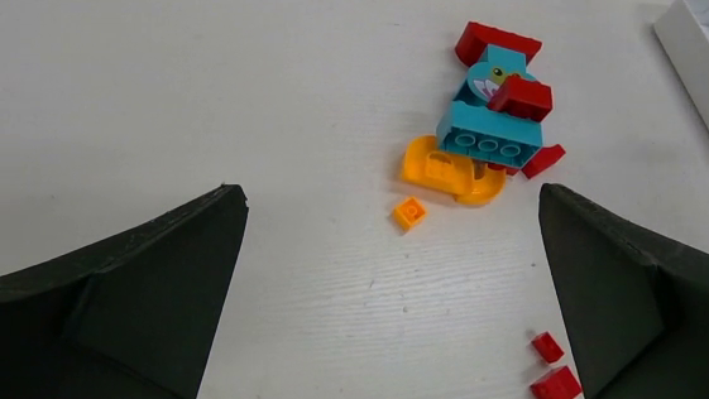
(1) If a hook dragged the tiny red lego at [557, 387] horizontally until it reached the nearer side edge of the picture, would it move left or right?
Solution: right
(2) Viewed from the camera, which direction does the tiny red lego at [557, 387] move if it trades places with the small orange lego at [408, 212]: left or right?
Solution: left
